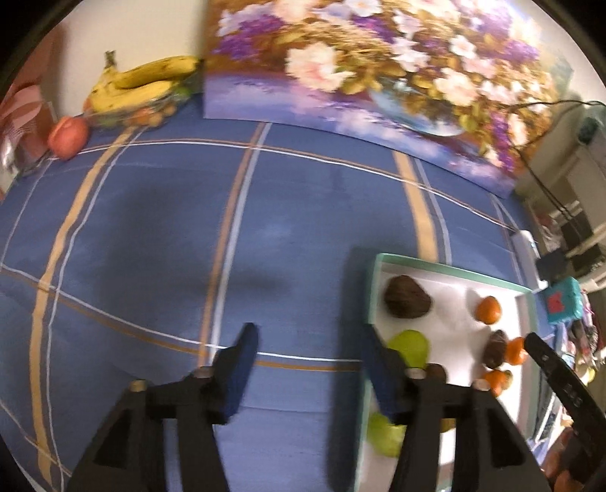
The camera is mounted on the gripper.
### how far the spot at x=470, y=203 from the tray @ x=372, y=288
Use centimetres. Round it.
28 centimetres.

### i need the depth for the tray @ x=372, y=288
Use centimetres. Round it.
18 centimetres.

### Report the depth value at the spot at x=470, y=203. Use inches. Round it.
12 inches.

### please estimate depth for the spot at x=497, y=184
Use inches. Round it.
13 inches.

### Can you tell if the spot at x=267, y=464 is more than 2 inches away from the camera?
Yes.

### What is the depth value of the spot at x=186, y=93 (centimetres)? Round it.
26 centimetres.

